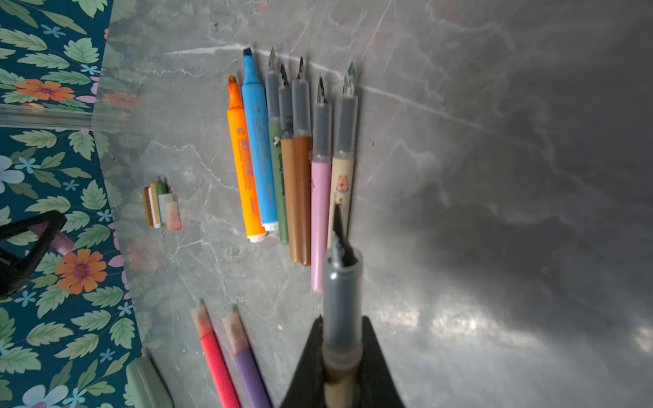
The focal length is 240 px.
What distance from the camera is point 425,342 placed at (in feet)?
0.402

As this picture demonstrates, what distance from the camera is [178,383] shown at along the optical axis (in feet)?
1.522

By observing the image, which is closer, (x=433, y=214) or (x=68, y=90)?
(x=433, y=214)

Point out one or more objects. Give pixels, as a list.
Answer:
- uncapped tan pen [342,294]

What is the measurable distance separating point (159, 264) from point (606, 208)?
0.527 meters

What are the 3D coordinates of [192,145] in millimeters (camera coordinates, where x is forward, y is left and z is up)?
(272, 149, 63)

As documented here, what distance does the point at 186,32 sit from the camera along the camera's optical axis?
0.242 m

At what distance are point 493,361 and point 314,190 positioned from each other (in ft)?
0.377

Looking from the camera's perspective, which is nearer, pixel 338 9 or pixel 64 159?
pixel 338 9

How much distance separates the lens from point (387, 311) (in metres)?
0.135

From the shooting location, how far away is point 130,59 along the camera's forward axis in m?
0.372

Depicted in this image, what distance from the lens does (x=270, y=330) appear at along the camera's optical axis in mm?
220

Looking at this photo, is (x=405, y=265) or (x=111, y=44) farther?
(x=111, y=44)

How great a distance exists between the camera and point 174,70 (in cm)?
27.4

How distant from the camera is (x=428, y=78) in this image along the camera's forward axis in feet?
0.331

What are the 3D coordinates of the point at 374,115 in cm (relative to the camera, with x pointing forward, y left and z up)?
(12.0, -2.5, 4.3)

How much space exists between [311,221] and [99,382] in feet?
2.806

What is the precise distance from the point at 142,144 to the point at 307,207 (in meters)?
0.384
